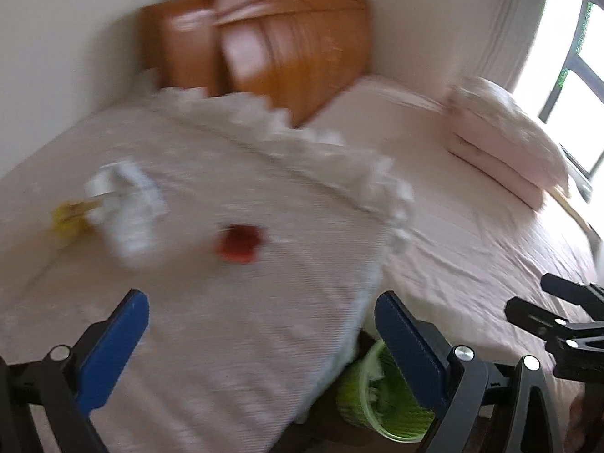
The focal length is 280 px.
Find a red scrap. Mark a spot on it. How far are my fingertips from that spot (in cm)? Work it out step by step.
Where the fingertips would meet: pixel (261, 293), depth ~ 13.1 cm
Red scrap: pixel (239, 243), depth ~ 26.4 cm
Forward = object depth - fingertip depth = 26.4 - 13.1 = 13.3 cm
Right of the fingertips ~ -2.0 cm
Down from the fingertips ~ -1.3 cm
Total distance = sqrt(forward**2 + right**2 + down**2) = sqrt(13.3**2 + (-2.0)**2 + (-1.3)**2) = 13.5 cm
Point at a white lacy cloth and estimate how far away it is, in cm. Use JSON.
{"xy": [221, 333], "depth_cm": 23.4}
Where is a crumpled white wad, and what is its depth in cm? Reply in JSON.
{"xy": [130, 210], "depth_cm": 25.4}
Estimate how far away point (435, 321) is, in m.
0.558
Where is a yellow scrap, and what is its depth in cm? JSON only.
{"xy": [67, 219], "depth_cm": 26.1}
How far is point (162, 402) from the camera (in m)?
0.189
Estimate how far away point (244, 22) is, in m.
0.573
